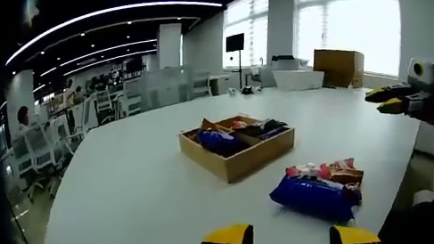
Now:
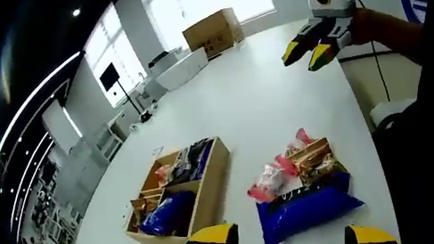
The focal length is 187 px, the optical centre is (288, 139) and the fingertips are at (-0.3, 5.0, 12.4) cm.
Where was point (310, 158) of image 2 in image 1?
[343, 176]
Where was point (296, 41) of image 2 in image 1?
[382, 89]
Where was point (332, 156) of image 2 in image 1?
[359, 186]
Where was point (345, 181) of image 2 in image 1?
[354, 199]
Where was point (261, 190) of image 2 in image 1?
[296, 171]
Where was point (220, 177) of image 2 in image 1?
[275, 152]
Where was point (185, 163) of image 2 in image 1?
[261, 124]
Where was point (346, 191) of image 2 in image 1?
[350, 206]
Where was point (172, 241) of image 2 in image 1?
[211, 157]
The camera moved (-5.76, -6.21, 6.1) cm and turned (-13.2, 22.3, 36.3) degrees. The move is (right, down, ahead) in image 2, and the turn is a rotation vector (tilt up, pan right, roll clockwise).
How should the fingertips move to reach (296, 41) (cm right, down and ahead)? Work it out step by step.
In image 1: (382, 89)
Lens distortion: too large to triangulate
Depth by eye ≈ 28.0 cm
Right of the camera ≈ 1.3 cm
Down from the camera ≈ -16.3 cm
Offset = (right, down, depth) - fingertips = (1.3, -16.3, 28.0) - (-0.3, 5.0, 12.4) = (1.6, -21.3, 15.6) cm
Between the fingers? no
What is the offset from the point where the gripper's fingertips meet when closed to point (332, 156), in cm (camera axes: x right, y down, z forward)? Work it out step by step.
In image 1: (359, 186)
Lens distortion: too large to triangulate
Depth by eye ≈ 26.4 cm
Right of the camera ≈ 6.4 cm
Down from the camera ≈ 2.4 cm
Offset = (right, down, depth) - fingertips = (6.4, 2.4, 26.4) - (-0.3, 5.0, 12.4) = (6.7, -2.6, 14.0) cm
Between the fingers? no
